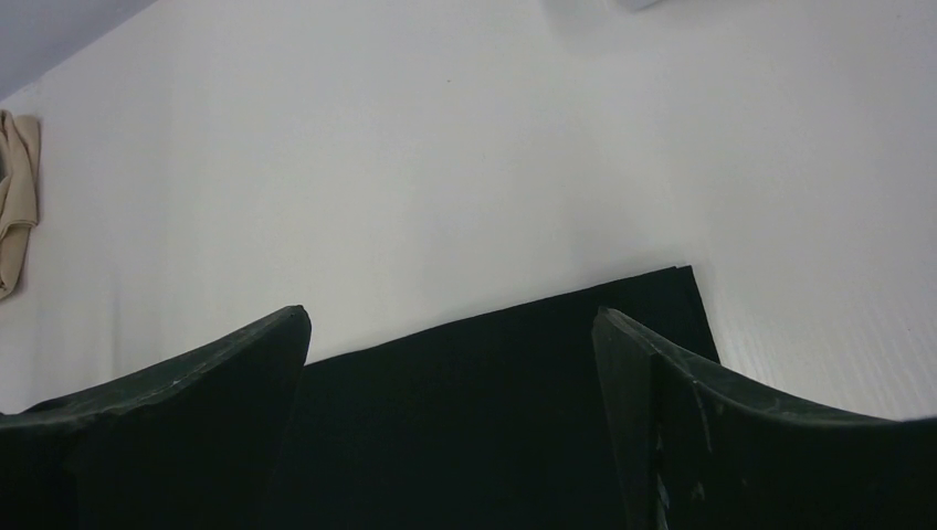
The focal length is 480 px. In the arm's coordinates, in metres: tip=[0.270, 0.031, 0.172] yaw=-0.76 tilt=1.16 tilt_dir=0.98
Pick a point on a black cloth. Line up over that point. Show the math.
Black cloth: pixel (446, 436)
Going straight down, the gripper lands at: (552, 350)
Offset right in the image ≈ -0.071 m
Offset up in the image ≈ -0.053 m
Image right, in the arm's axes = (cos(yaw), sin(yaw)) = (cos(-0.76), sin(-0.76)) = (0.725, -0.689)
Image up, in the arm's axes = (-sin(yaw), cos(yaw)) = (0.689, 0.725)
Move = offset right × image right + offset up × image up = -0.071 × (0.725, -0.689) + (-0.053) × (0.689, 0.725) = (-0.088, 0.010) m
Goal = tip + move = (0.270, 0.031) + (-0.088, 0.010) = (0.182, 0.041) m
Distance to move = √((-0.088)² + 0.010²) = 0.089 m
Lined up before moving (within 0.02 m)? 0.089 ≥ 0.02, so no
